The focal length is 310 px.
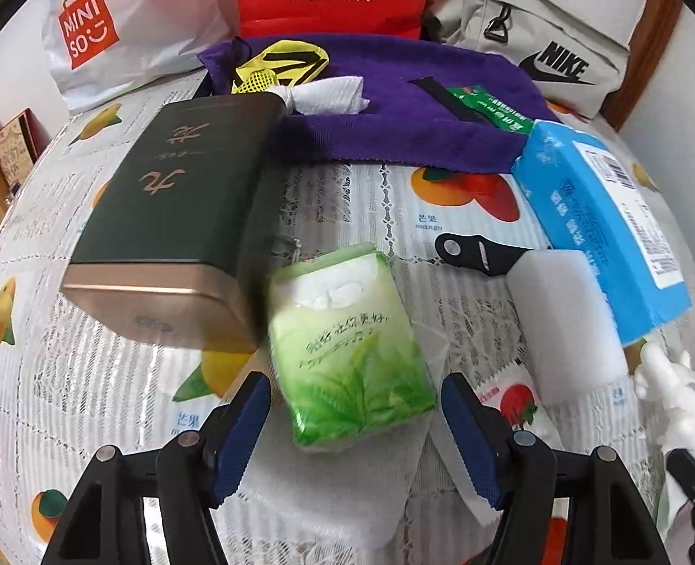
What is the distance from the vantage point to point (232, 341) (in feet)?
0.39

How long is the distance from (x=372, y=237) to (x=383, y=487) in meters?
0.13

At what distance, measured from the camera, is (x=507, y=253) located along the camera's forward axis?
0.570ft

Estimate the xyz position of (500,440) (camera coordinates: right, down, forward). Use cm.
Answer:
(4.2, 4.3, 6.8)

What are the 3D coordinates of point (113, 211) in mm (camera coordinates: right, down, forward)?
(-94, -30, 94)

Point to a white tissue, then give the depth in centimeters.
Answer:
[326, 96], 19.6 centimeters

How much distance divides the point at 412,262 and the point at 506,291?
59mm

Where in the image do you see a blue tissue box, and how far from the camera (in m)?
(606, 226), 0.127 m

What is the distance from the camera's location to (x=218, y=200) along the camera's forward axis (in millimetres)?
98

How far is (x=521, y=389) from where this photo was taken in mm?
127

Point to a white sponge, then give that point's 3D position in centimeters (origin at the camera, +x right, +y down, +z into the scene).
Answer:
(560, 330), at (10.2, 2.2, 12.0)

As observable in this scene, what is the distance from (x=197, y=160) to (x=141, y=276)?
5.4 centimetres

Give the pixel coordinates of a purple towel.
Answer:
(411,116)

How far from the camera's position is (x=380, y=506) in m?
0.10

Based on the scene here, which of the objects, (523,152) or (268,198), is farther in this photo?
(523,152)

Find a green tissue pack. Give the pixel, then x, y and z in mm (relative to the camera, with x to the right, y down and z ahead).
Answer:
(349, 346), at (1, 23, 111)

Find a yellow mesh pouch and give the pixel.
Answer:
(281,68)

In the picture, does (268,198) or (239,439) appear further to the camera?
(268,198)

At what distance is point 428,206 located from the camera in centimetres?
18.6

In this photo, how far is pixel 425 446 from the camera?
4.69 inches

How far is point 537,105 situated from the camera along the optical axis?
23.7cm

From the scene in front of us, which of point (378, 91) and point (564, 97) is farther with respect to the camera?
point (564, 97)

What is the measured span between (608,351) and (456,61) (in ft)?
1.16
